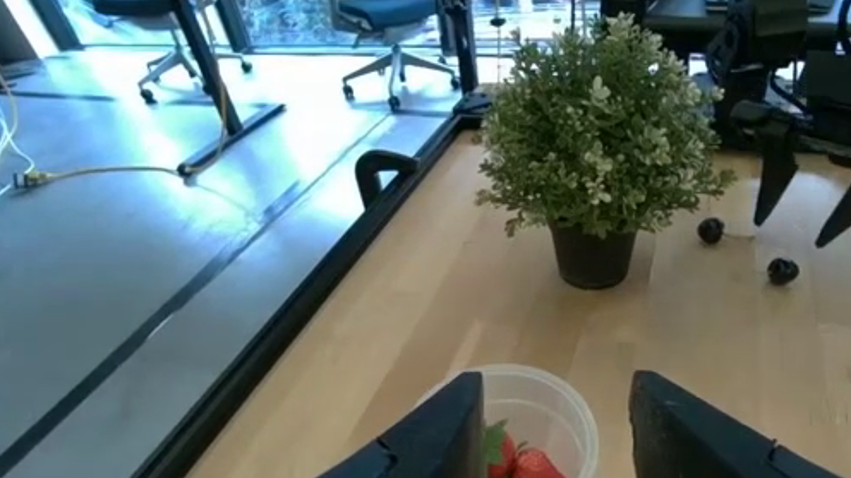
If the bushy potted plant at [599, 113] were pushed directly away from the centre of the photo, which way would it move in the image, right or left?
right
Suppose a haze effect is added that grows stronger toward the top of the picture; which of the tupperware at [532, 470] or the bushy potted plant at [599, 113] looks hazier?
the bushy potted plant
